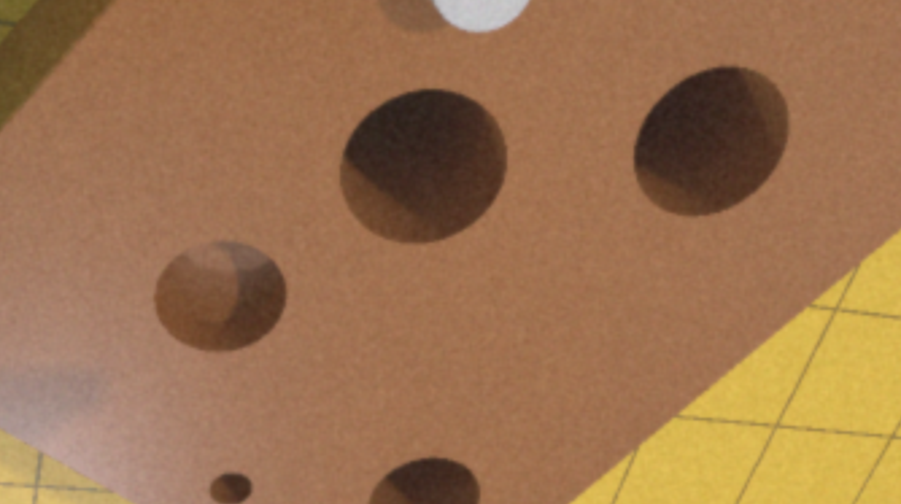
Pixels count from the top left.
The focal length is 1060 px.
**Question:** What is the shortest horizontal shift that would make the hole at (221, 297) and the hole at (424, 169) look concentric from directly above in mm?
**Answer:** 42 mm

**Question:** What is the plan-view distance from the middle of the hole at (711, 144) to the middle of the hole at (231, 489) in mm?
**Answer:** 111 mm

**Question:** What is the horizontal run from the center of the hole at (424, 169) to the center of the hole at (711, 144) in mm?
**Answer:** 52 mm

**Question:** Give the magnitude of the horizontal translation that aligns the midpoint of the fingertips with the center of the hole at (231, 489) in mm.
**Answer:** 63 mm

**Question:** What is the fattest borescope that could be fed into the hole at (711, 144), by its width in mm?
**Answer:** 29 mm

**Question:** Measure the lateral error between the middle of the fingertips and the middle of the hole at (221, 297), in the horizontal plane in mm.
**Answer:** 21 mm

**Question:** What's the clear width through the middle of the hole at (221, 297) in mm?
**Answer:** 23 mm

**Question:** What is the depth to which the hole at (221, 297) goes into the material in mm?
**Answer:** 10 mm

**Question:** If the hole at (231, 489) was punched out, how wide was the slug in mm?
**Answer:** 8 mm

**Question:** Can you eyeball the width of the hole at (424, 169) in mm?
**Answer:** 29 mm

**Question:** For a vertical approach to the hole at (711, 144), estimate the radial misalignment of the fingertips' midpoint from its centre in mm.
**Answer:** 75 mm

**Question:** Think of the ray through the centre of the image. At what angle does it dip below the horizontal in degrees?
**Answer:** 57°

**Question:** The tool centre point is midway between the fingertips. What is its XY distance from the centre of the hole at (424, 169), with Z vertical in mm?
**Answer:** 24 mm

